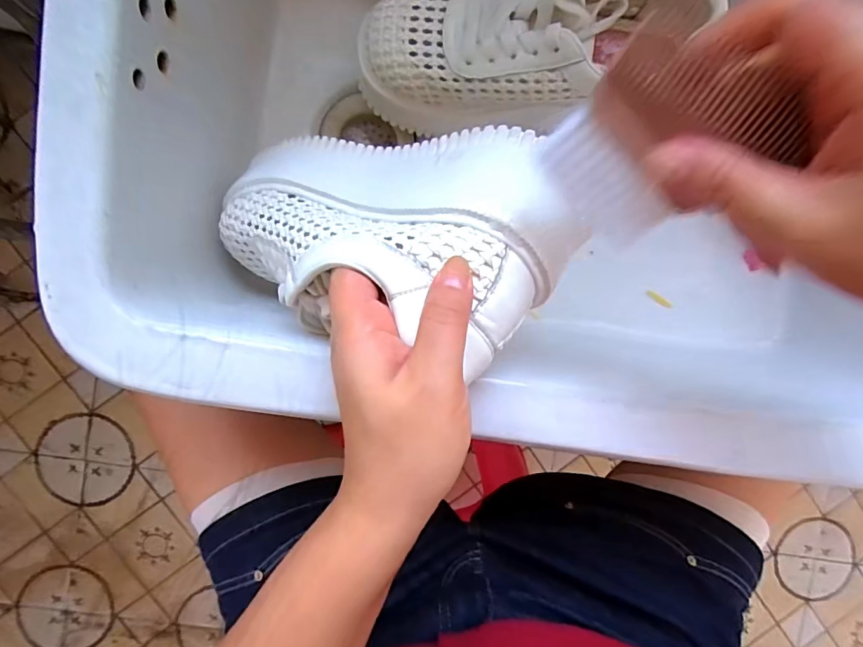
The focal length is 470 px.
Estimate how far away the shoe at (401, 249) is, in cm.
26.0
